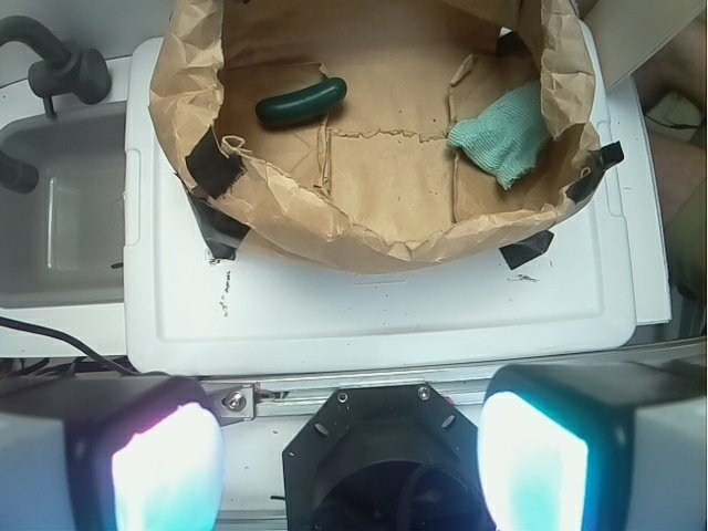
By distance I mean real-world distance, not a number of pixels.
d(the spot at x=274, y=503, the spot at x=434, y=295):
204 mm.
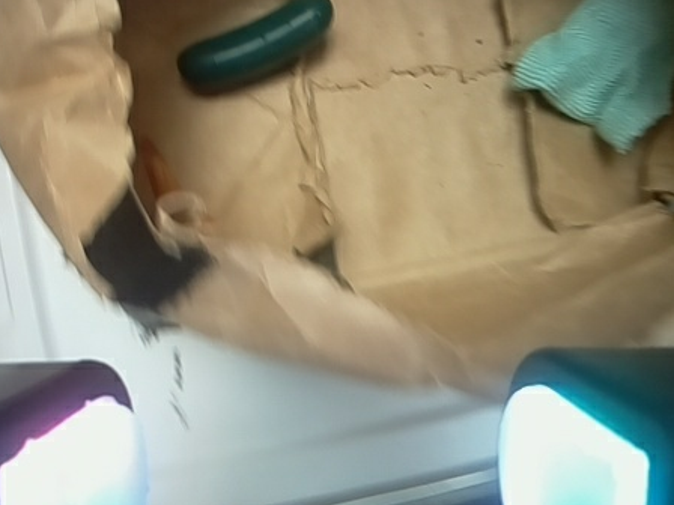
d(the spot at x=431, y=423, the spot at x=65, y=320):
180 mm.
